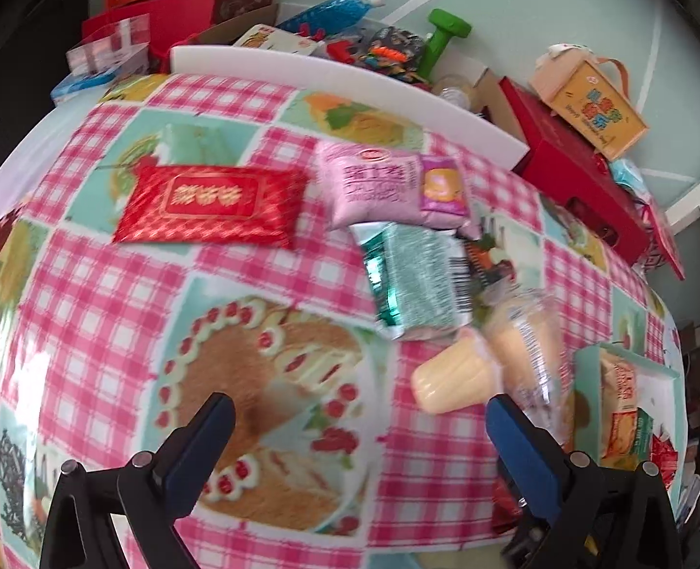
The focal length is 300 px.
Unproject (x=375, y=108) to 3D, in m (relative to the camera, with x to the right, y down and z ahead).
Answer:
(0.021, -0.157, 0.232)

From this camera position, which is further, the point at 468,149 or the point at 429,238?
the point at 468,149

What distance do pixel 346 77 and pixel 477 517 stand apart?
1.180ft

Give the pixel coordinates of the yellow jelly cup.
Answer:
(450, 382)

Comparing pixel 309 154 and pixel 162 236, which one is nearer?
pixel 162 236

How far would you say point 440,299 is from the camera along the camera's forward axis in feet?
0.499

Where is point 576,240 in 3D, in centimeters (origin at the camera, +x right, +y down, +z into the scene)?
(23.5, -5.3, 24.4)

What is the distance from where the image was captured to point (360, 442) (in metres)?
0.135

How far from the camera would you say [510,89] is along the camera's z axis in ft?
1.203

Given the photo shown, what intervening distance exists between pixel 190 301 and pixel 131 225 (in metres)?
0.065

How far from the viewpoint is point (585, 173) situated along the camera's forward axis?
29.0cm

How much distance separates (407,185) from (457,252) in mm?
48

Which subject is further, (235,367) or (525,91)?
(525,91)

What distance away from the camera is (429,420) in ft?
0.490

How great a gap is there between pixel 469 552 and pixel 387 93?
366mm

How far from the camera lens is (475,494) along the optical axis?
5.30 inches

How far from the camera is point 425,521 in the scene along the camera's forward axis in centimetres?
12.2

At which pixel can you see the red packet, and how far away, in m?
(212, 205), 0.154 m

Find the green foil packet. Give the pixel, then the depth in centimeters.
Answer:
(416, 278), 15.2 centimeters

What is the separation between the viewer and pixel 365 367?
0.500ft

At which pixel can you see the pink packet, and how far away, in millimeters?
(374, 184), 159 millimeters
